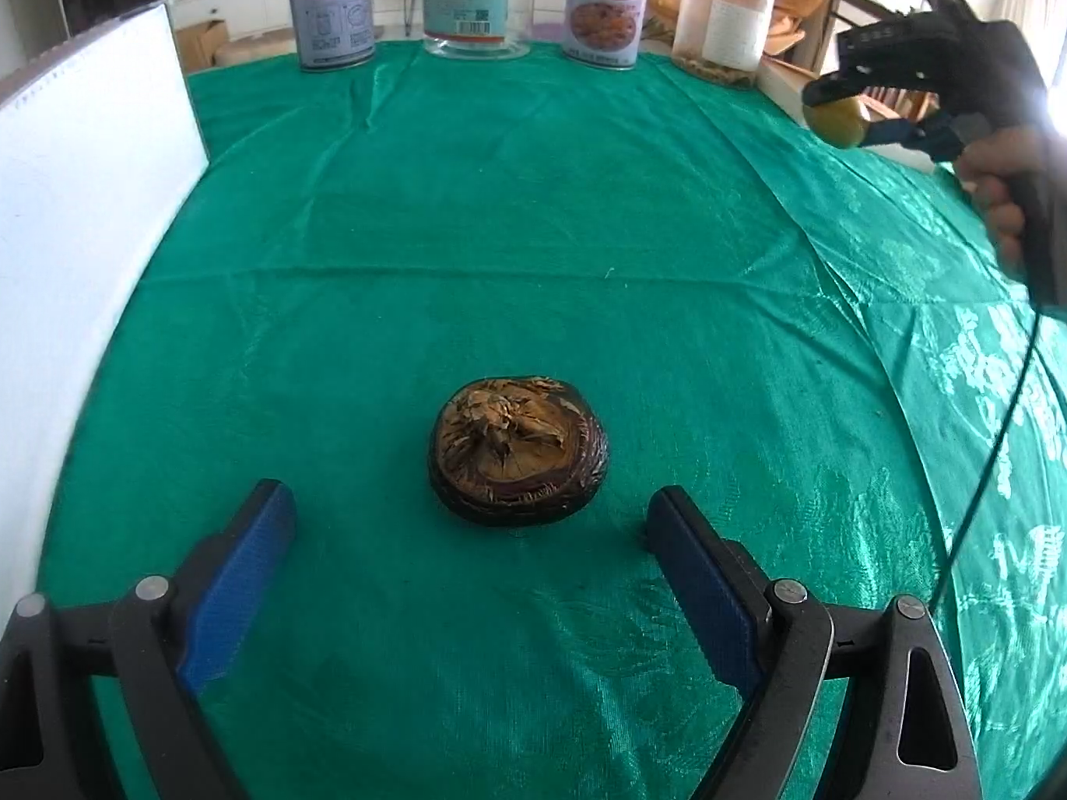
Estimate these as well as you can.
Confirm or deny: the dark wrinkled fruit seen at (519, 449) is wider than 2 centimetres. Yes
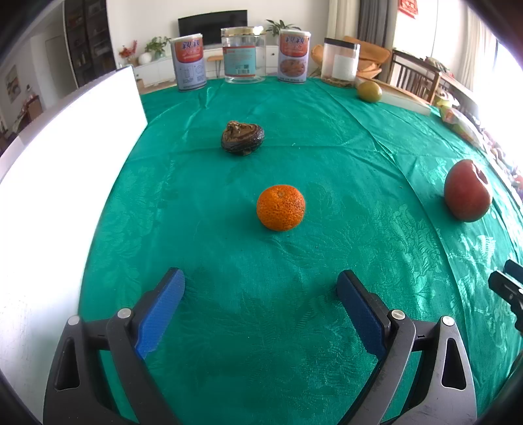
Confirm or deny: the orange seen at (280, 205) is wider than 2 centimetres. Yes
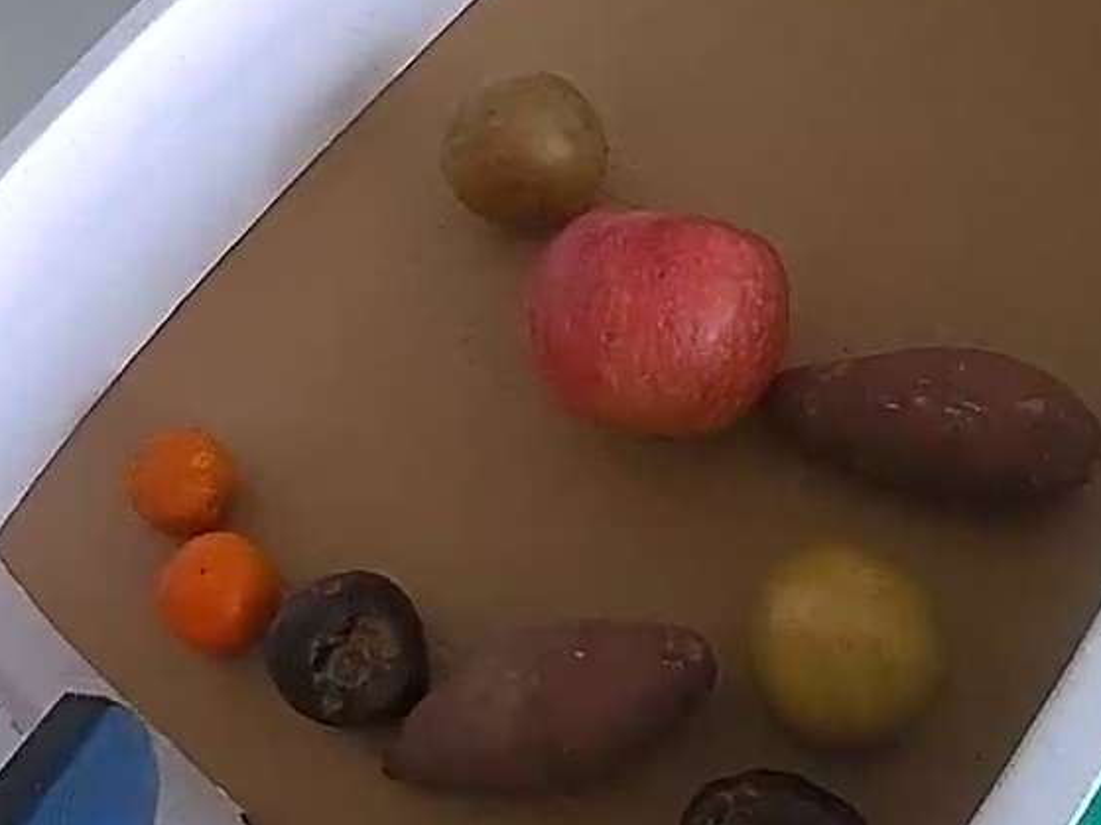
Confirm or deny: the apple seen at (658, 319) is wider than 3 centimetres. Yes
